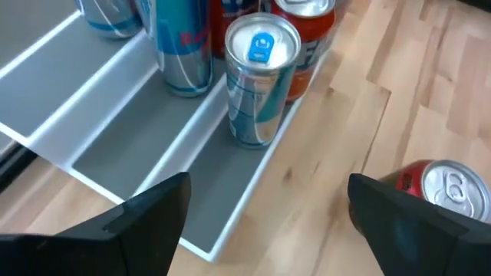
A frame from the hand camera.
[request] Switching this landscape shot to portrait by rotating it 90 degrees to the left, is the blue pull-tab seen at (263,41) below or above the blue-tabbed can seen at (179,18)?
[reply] above
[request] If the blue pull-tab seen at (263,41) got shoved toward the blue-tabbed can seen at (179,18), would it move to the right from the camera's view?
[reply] no
